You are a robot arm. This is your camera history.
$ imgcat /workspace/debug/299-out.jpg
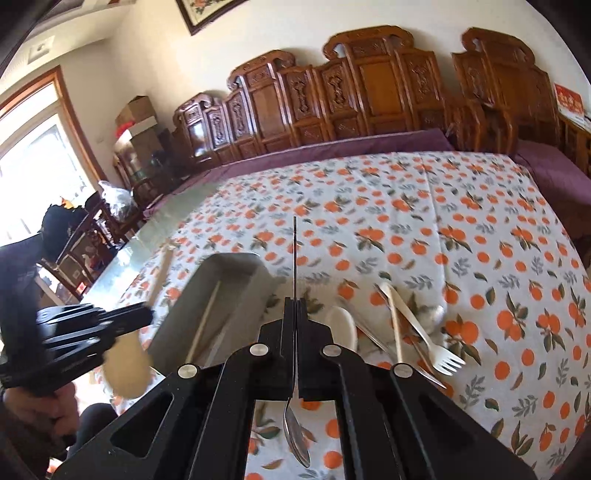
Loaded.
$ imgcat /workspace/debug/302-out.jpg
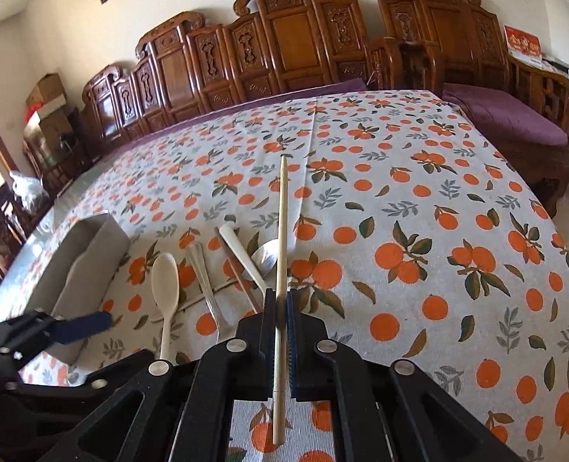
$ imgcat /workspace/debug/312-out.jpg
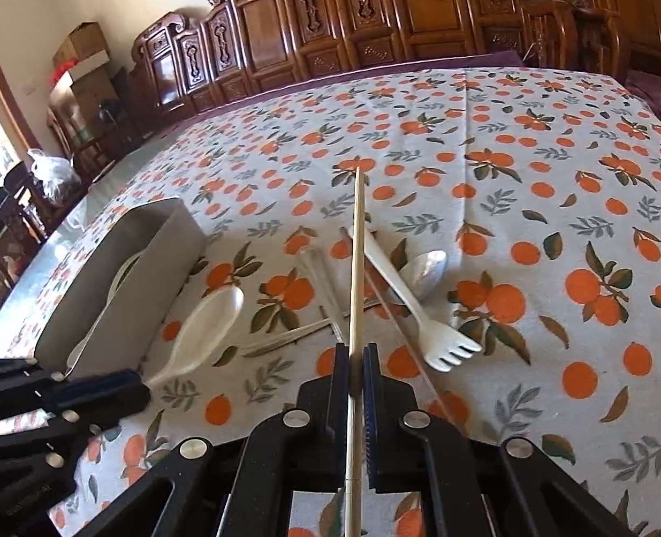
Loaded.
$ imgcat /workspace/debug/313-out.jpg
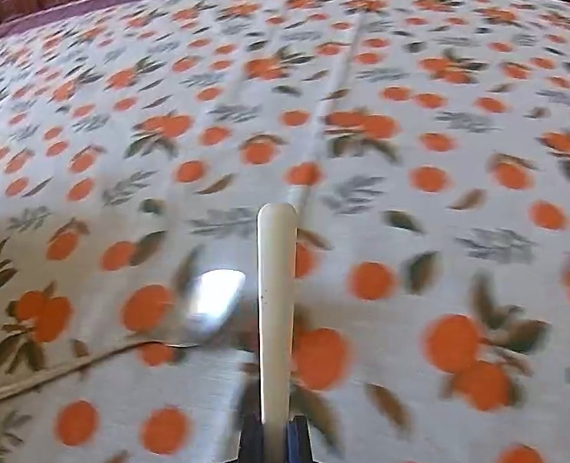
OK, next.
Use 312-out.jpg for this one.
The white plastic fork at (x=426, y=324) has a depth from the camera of 0.180 meters.
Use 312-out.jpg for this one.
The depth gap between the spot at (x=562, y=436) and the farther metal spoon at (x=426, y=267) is 0.091 meters.
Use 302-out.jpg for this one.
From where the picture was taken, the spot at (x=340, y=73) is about 1.010 meters away.
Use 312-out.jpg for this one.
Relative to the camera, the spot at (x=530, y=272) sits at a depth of 0.181 meters.
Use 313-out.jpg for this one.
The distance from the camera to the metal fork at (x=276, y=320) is 0.131 meters.
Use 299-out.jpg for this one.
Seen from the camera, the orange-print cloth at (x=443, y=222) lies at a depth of 0.316 meters.
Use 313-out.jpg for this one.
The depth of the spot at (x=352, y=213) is 0.239 meters.
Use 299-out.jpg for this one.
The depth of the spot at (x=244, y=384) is 0.061 meters.
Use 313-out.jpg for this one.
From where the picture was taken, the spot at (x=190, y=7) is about 0.543 meters away.
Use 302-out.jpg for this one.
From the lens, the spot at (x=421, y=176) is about 0.253 meters away.
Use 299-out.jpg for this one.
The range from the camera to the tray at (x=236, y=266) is 0.365 meters.
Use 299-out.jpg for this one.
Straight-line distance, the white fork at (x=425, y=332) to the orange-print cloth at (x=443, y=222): 0.206 meters.
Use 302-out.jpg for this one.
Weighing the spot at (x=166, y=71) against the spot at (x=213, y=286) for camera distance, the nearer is the spot at (x=213, y=286).
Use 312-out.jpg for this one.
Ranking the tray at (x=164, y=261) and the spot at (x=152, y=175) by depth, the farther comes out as the spot at (x=152, y=175).
